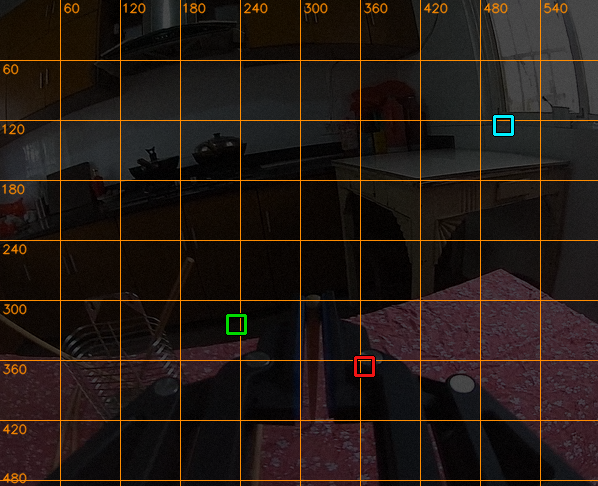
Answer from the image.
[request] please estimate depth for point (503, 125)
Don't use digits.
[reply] One hundred fifteen centimetres.
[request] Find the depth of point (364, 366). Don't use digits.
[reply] Seven centimetres.
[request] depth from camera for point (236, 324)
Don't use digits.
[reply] One hundred fifty-eight centimetres.
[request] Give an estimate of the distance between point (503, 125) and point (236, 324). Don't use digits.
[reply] One hundred seventy-nine centimetres.
